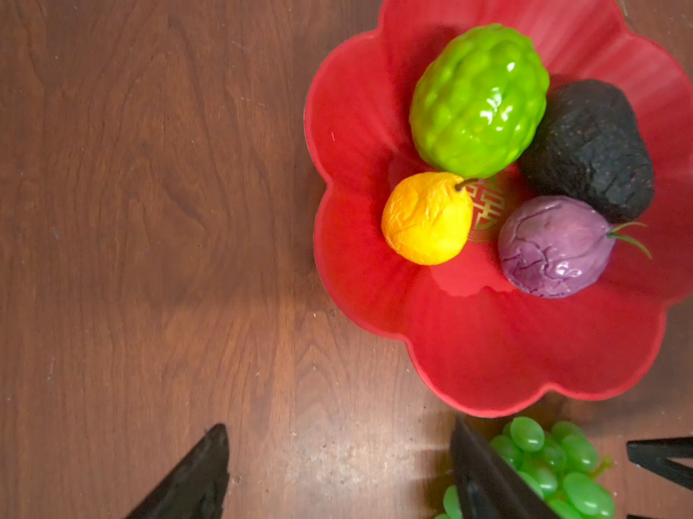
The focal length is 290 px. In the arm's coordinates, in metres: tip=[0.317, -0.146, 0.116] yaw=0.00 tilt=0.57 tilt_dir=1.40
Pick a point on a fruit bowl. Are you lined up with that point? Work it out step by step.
Fruit bowl: at (500, 344)
Where the gripper would land: (322, 362)
Error right in the picture ≈ 0.108 m
Error up in the picture ≈ 0.013 m
Picture right, in the arm's axes = (cos(yaw), sin(yaw)) = (cos(0.00), sin(0.00)) = (1.000, 0.000)
Picture up, in the arm's axes = (-sin(yaw), cos(yaw)) = (0.000, 1.000)
Move = error right · picture right + error up · picture up = 0.108 · (1.000, 0.000) + 0.013 · (0.000, 1.000) = (0.108, 0.013) m
New position = tip + move = (0.317, -0.146) + (0.108, 0.013) = (0.425, -0.133) m
Distance to move = √(0.108² + 0.013²) = 0.109 m
Lined up (within 0.02 m)? 0.109 ≥ 0.02, so no
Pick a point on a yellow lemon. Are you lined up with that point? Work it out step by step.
Yellow lemon: at (428, 211)
Where the gripper would land: (322, 362)
Error right in the picture ≈ 0.054 m
Error up in the picture ≈ 0.084 m
Picture right, in the arm's axes = (cos(yaw), sin(yaw)) = (cos(0.00), sin(0.00)) = (1.000, 0.000)
Picture up, in the arm's axes = (-sin(yaw), cos(yaw)) = (0.000, 1.000)
Move = error right · picture right + error up · picture up = 0.054 · (1.000, 0.000) + 0.084 · (0.000, 1.000) = (0.054, 0.084) m
New position = tip + move = (0.317, -0.146) + (0.054, 0.084) = (0.371, -0.062) m
Distance to move = √(0.054² + 0.084²) = 0.100 m
Lined up (within 0.02 m)? 0.100 ≥ 0.02, so no
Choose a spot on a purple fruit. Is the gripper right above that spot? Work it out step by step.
Purple fruit: at (558, 238)
Where the gripper would land: (322, 362)
Error right in the picture ≈ 0.130 m
Error up in the picture ≈ 0.072 m
Picture right, in the arm's axes = (cos(yaw), sin(yaw)) = (cos(0.00), sin(0.00)) = (1.000, 0.000)
Picture up, in the arm's axes = (-sin(yaw), cos(yaw)) = (0.000, 1.000)
Move = error right · picture right + error up · picture up = 0.130 · (1.000, 0.000) + 0.072 · (0.000, 1.000) = (0.130, 0.072) m
New position = tip + move = (0.317, -0.146) + (0.130, 0.072) = (0.447, -0.074) m
Distance to move = √(0.130² + 0.072²) = 0.149 m
Lined up (within 0.02 m)? 0.149 ≥ 0.02, so no
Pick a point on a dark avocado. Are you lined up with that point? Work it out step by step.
Dark avocado: at (587, 161)
Where the gripper would land: (322, 362)
Error right in the picture ≈ 0.152 m
Error up in the picture ≈ 0.116 m
Picture right, in the arm's axes = (cos(yaw), sin(yaw)) = (cos(0.00), sin(0.00)) = (1.000, 0.000)
Picture up, in the arm's axes = (-sin(yaw), cos(yaw)) = (0.000, 1.000)
Move = error right · picture right + error up · picture up = 0.152 · (1.000, 0.000) + 0.116 · (0.000, 1.000) = (0.152, 0.116) m
New position = tip + move = (0.317, -0.146) + (0.152, 0.116) = (0.469, -0.030) m
Distance to move = √(0.152² + 0.116²) = 0.191 m
Lined up (within 0.02 m)? 0.191 ≥ 0.02, so no
